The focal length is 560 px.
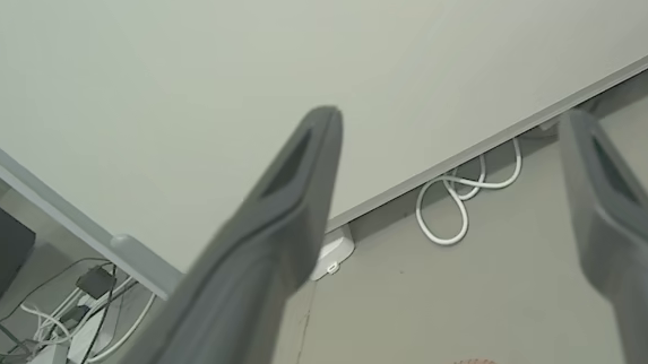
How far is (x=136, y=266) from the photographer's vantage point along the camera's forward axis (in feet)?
3.38

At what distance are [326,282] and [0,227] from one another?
1611 mm

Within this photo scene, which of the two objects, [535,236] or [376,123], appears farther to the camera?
[376,123]

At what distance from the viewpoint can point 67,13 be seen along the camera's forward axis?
750 mm

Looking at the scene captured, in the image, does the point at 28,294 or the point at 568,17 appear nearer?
the point at 568,17

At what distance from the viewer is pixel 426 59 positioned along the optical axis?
2.377 feet

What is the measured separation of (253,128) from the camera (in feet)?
2.74

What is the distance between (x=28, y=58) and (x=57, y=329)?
2.864 ft

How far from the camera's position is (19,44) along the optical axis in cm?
78.9

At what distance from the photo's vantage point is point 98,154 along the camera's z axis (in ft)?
2.95

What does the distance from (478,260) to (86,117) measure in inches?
22.96

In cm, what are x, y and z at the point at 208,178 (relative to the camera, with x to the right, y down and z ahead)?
(-16.9, -1.0, 90.7)

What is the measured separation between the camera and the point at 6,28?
77.8cm

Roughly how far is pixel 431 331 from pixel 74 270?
130.5cm

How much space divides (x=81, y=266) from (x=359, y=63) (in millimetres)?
1270

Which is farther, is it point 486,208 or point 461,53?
point 486,208

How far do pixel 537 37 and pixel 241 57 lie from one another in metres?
0.39

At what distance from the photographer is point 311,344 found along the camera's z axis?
0.90 metres

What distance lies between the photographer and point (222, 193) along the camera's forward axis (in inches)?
36.45

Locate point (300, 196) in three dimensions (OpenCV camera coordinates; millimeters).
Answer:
(-3, 2, 88)

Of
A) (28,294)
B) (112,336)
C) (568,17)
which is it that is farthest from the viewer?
(28,294)

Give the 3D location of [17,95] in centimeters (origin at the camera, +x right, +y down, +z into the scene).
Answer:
(-41.0, -12.2, 84.6)

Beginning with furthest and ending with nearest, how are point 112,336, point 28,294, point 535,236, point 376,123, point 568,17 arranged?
point 28,294
point 112,336
point 376,123
point 535,236
point 568,17
